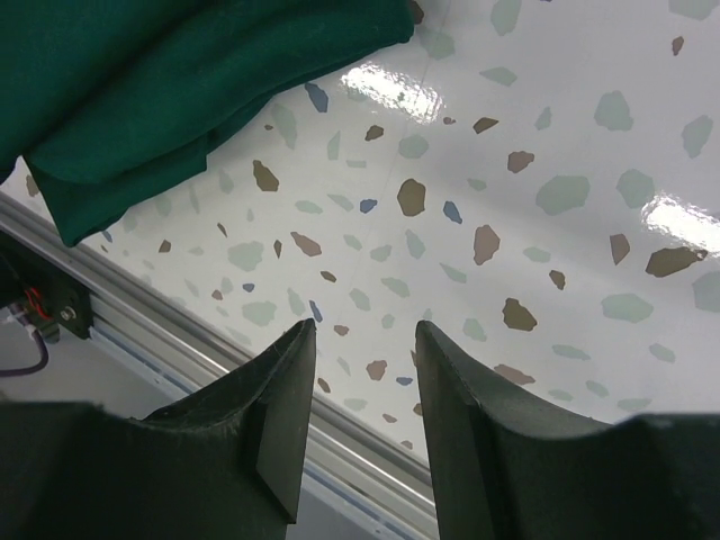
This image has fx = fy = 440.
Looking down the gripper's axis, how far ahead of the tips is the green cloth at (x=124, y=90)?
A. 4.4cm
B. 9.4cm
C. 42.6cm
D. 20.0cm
B

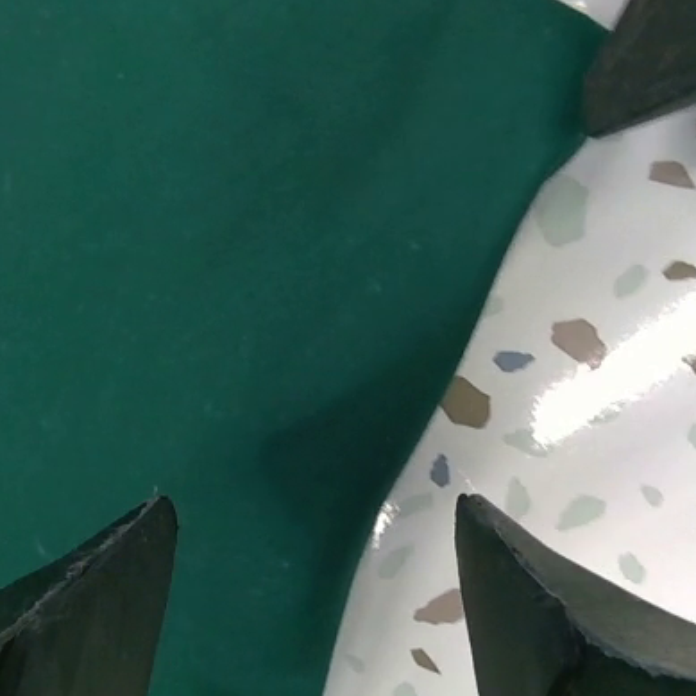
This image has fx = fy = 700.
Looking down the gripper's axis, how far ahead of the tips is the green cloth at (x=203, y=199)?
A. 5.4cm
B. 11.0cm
B

